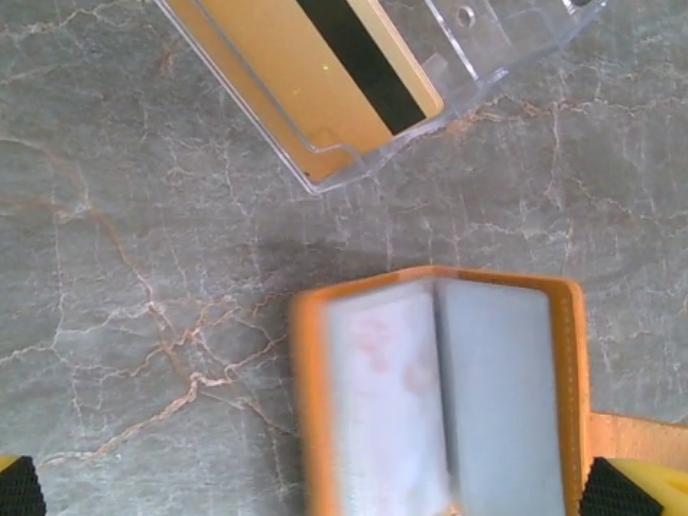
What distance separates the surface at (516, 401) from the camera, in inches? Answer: 7.3 inches.
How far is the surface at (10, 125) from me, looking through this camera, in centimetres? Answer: The camera is 15.7 centimetres from the surface at (10, 125).
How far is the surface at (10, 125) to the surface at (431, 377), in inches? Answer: It's about 6.4 inches.
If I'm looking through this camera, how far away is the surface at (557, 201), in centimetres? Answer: 28.0 centimetres, roughly.
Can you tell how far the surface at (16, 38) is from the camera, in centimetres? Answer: I'd estimate 15.8 centimetres.
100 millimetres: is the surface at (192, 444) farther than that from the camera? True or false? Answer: true
